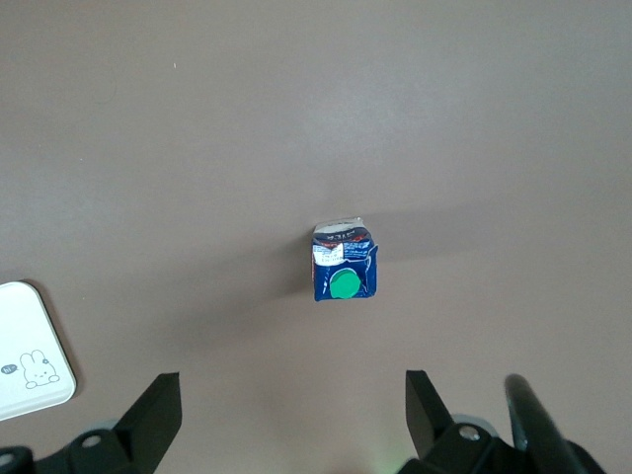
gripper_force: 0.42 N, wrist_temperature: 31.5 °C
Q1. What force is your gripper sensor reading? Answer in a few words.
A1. 0.42 N

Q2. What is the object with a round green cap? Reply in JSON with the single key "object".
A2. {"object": "carton"}

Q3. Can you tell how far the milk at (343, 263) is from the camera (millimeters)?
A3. 410 millimeters

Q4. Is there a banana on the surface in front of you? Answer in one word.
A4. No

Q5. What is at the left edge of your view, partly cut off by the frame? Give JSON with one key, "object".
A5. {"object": "white rounded item with a rabbit drawing"}

